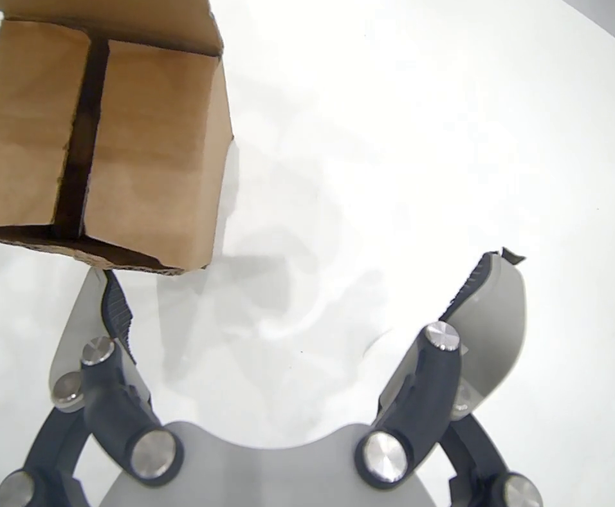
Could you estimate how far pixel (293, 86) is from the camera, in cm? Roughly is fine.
19 cm.
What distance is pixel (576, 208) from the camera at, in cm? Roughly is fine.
23 cm.
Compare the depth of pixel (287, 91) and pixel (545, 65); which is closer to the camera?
Pixel (287, 91).
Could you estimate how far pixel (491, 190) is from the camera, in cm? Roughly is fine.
22 cm.
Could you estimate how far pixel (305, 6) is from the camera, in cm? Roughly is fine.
19 cm.
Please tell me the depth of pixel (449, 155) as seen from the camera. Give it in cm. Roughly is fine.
21 cm.
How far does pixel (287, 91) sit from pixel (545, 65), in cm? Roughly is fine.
20 cm.
